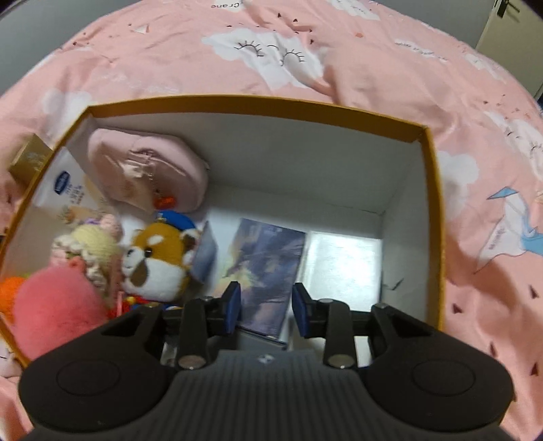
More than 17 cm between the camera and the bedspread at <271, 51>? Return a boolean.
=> True
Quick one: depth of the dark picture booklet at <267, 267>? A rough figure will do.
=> 20 cm
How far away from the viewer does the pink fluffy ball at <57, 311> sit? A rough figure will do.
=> 11 cm
